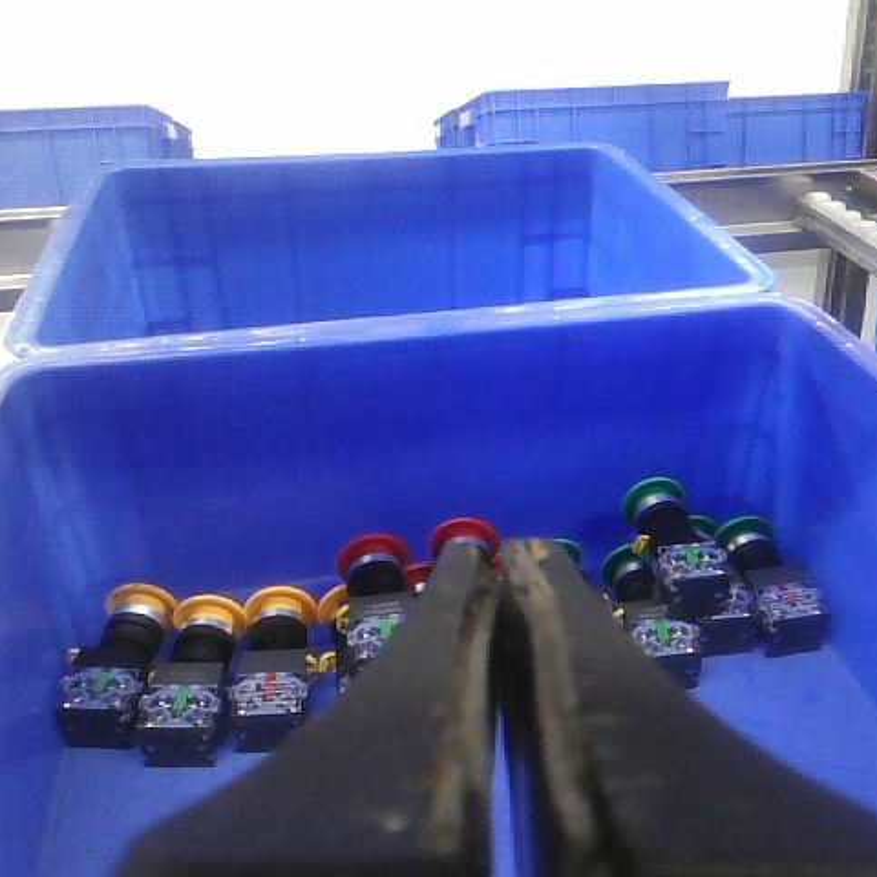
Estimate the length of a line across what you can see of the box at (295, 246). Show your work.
Real span ~ 42.9 cm
Endpoints: (39, 263), (704, 219)
Apparent span = sqrt((704 - 39)**2 + (263 - 219)**2) = 666 px
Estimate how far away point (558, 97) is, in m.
1.490
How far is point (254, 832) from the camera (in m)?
0.060
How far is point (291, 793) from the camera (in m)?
0.066
